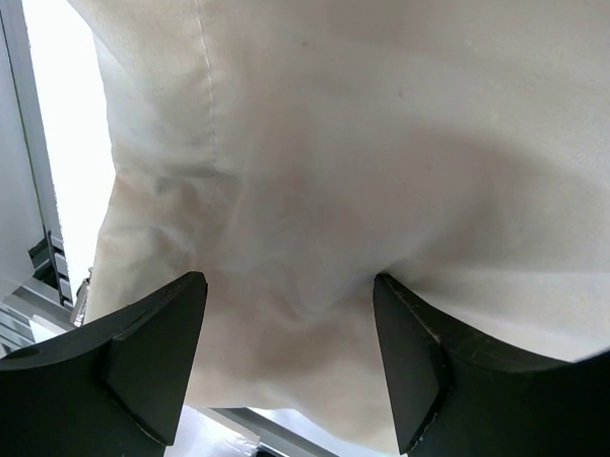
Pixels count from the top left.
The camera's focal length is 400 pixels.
Point to the cloth, then give the depth in cm. It may not be in the frame, in which case answer "absent".

<391, 142>, 11.5 centimetres

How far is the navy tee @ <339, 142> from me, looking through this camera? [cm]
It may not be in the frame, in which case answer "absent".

absent

Measure pixel <509, 330> to pixel <317, 292>, straight line. [cm]

My estimate is 6.7 centimetres.

Hey, which is nearer the camera, pixel <226, 209> or pixel <300, 37>?

Pixel <300, 37> sits closer.

